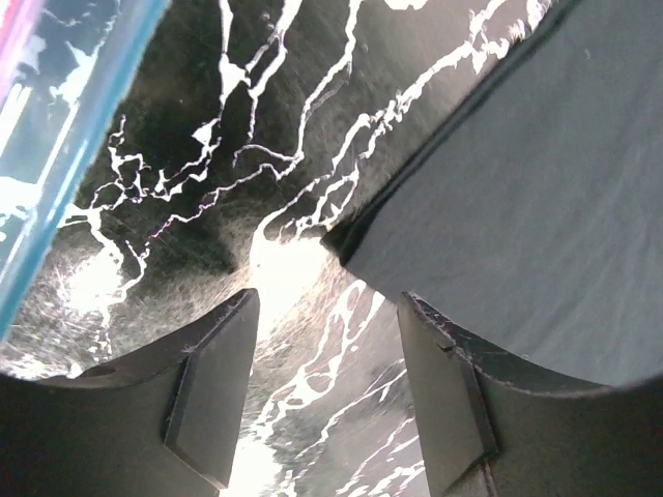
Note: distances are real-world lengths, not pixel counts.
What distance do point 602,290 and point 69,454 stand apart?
327 mm

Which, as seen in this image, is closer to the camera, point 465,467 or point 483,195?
point 465,467

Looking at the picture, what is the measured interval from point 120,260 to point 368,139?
10.1cm

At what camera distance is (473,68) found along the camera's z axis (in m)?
0.165

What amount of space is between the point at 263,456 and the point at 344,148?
164 mm

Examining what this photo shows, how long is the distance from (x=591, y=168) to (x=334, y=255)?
0.522 ft

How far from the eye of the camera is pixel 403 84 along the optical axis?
0.508 feet

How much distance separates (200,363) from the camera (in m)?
0.089

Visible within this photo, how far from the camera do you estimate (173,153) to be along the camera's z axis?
5.17 inches

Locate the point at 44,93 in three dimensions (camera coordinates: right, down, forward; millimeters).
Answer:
(-80, -44, 111)

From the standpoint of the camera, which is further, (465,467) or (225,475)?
(225,475)

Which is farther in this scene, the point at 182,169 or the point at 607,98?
the point at 607,98

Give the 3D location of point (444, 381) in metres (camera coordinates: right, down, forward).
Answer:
(0.026, 0.030, 0.095)

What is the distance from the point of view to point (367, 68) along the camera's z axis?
0.146 meters

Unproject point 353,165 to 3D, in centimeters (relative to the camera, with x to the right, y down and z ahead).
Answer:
(0.8, -3.5, 16.1)

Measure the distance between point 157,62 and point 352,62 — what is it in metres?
0.065

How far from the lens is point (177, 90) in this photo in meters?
0.124

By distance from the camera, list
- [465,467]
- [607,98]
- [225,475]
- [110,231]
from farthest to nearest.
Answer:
[607,98]
[110,231]
[225,475]
[465,467]

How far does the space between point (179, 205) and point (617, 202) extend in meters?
0.256

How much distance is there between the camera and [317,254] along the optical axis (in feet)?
0.565

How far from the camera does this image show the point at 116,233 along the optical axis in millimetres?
134

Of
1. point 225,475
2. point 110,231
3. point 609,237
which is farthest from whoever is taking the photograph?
point 609,237

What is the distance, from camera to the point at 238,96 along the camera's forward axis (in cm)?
13.2
